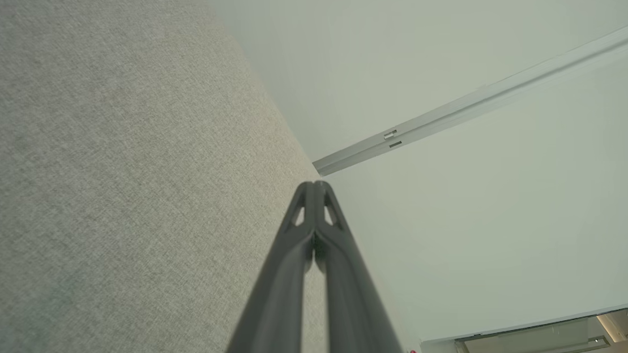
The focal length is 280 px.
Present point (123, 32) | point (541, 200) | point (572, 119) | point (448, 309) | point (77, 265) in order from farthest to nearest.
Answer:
point (448, 309)
point (541, 200)
point (572, 119)
point (123, 32)
point (77, 265)

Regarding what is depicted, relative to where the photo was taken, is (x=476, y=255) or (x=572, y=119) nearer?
(x=572, y=119)

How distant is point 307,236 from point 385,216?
35.19 inches

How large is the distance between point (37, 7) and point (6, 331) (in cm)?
18.8

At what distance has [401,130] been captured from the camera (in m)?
0.768

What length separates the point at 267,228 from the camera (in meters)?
0.283

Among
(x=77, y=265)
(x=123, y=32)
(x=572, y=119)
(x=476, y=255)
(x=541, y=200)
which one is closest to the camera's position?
(x=77, y=265)

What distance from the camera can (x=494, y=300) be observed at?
3.481ft

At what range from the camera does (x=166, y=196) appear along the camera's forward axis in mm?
193

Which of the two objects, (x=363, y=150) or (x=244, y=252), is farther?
(x=363, y=150)

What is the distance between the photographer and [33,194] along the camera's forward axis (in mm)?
128

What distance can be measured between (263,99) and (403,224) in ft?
2.342

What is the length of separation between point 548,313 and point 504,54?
103.2 centimetres

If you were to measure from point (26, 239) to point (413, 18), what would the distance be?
2.399 ft

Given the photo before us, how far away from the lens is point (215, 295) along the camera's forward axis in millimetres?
200

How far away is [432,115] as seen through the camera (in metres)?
0.733

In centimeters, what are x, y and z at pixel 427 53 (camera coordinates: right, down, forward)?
(27.2, -29.4, 65.7)

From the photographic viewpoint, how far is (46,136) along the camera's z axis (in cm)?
14.1

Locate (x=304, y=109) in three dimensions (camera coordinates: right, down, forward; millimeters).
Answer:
(-23, -186, 760)

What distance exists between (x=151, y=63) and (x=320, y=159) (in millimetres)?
635

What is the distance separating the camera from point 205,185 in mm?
230

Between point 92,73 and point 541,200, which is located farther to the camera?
point 541,200

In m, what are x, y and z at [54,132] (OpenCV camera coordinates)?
(-0.145, -0.025, 0.144)
